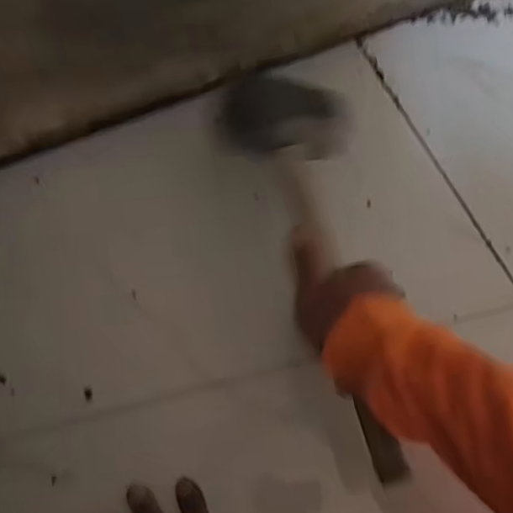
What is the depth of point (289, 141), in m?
0.40
